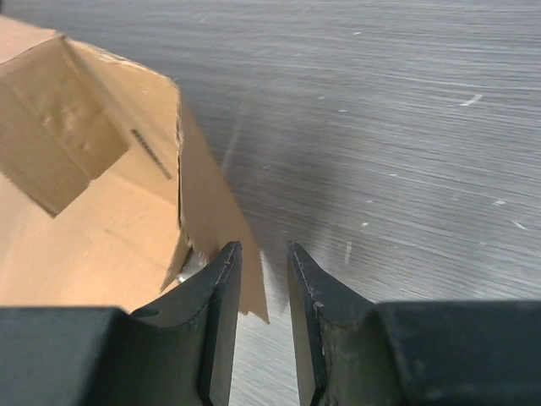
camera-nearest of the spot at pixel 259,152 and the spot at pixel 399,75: The spot at pixel 399,75
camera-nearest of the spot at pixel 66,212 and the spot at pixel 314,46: The spot at pixel 314,46
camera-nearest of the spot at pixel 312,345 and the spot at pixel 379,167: The spot at pixel 312,345
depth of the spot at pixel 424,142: 24cm
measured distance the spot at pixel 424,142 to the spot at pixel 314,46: 12cm
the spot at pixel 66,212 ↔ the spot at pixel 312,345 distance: 36cm
